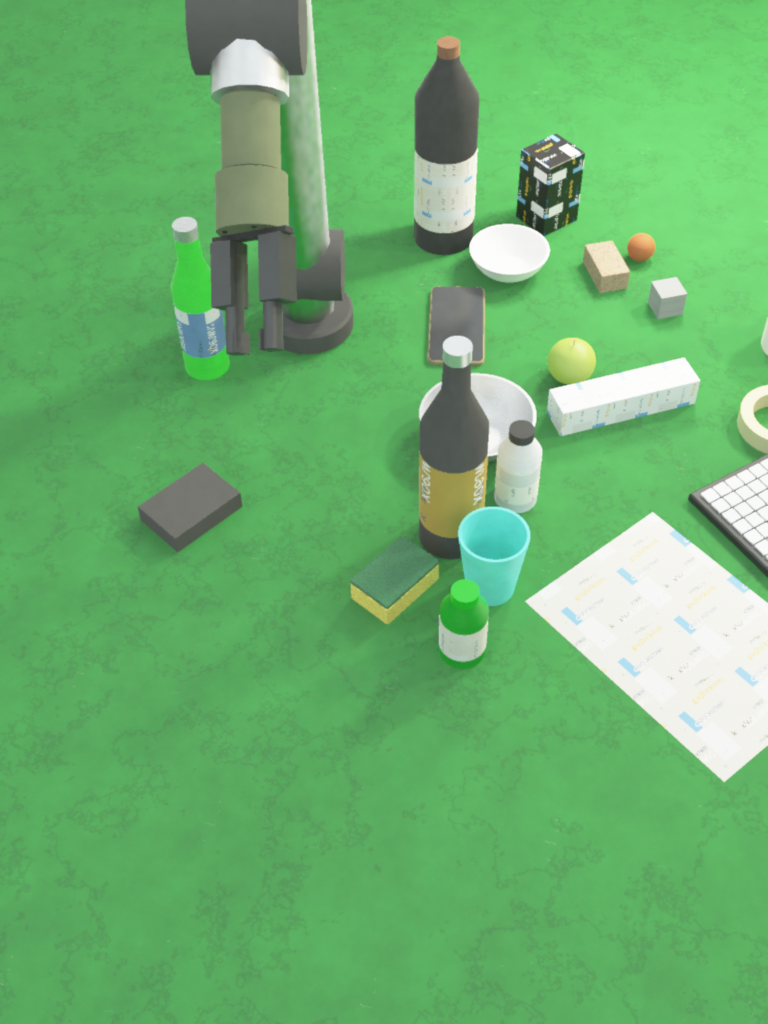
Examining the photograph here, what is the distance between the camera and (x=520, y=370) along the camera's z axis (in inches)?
66.87

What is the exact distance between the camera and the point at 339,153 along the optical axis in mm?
2034

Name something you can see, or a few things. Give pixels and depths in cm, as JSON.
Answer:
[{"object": "box", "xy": [622, 396], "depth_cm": 160.3}, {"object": "bottle", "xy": [451, 454], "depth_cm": 135.4}]

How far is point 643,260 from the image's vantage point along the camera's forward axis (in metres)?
1.83

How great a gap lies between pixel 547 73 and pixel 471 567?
1.15m

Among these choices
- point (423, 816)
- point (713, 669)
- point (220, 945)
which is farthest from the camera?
point (713, 669)

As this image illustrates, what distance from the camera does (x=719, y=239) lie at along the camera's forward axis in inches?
73.82

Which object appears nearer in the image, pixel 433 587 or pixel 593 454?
pixel 433 587

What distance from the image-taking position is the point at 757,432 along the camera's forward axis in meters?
1.58

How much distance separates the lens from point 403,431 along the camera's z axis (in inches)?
64.09

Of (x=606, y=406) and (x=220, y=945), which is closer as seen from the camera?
(x=220, y=945)

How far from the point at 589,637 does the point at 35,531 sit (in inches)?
26.38

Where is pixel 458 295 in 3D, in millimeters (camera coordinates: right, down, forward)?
(105, -306, 1789)

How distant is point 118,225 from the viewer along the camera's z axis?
192.0 centimetres

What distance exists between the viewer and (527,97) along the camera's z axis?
2132 mm

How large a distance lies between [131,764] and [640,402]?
2.538 feet

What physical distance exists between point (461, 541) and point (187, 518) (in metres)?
0.34

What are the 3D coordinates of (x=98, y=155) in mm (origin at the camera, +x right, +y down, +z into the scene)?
(-460, -574, 2041)
